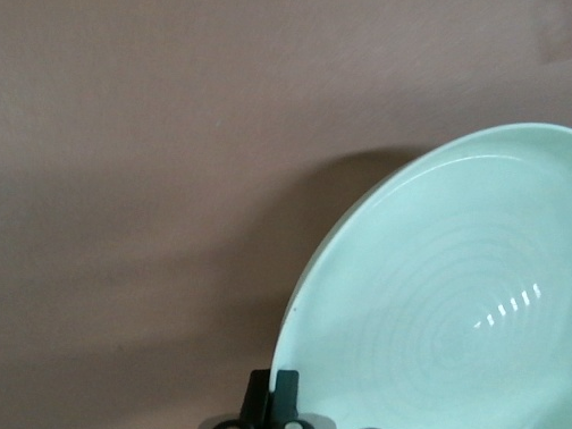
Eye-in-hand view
Estimate the distance between the camera and the spot at <238, 139>. (Unit: mm) A rough figure will do. Digits only. -> 191
In this image, is the spot at <373, 143> over 91 millimeters away from the camera? True or false? -> True
Now find how far the spot at <150, 52> is from the spot at <238, 139>. (Unit: mm) A rough figure will do. Digits only. -> 48
Distance of the spot at <131, 393> from the lens? (Unit: mm) A rough figure will do. Digits only. -> 204
What is the distance between the camera and the spot at <150, 52>? (Unit: mm) A rough figure will do. Digits only. -> 179
I need to know: is the spot at <479, 55> over 400 millimeters from the camera? True or false? -> False
distance from camera to the spot at <109, 263>? (Unit: mm) A rough figure will do. Digits only. -> 191
